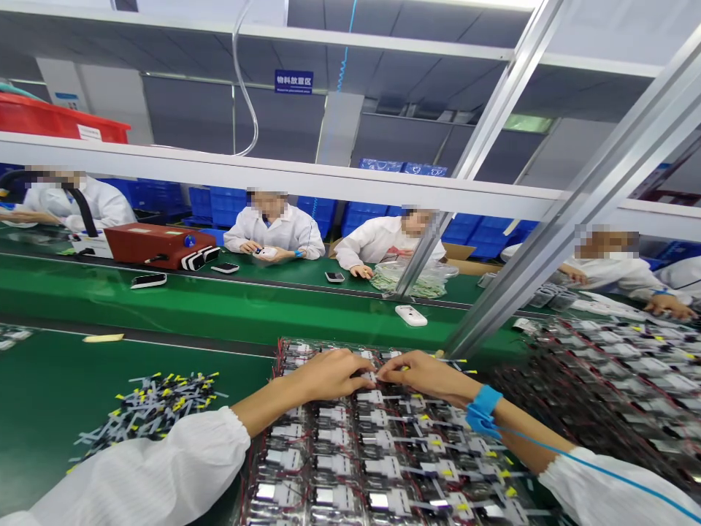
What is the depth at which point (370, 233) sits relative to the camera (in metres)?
1.10

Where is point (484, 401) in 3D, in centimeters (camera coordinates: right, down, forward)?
(14.0, 19.7, 26.9)

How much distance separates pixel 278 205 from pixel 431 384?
3.430 feet

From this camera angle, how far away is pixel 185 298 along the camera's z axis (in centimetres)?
76.7

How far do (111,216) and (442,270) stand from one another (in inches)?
59.06

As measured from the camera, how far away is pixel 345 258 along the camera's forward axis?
3.485 ft

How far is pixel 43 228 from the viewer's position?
98.9 centimetres

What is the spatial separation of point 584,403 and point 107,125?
3.454ft

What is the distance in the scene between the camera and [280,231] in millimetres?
1074

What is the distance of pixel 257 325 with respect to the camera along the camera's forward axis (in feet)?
2.81

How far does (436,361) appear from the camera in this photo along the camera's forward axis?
337 millimetres

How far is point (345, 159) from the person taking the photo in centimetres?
400.9

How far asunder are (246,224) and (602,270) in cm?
198.5

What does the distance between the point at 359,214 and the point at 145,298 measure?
9.540ft

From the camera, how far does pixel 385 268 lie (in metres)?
1.00

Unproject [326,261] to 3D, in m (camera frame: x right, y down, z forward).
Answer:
(-0.119, -0.008, 1.100)

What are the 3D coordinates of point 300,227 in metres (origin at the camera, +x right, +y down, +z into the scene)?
(-0.245, -0.224, 1.086)

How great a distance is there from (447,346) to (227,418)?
434 millimetres
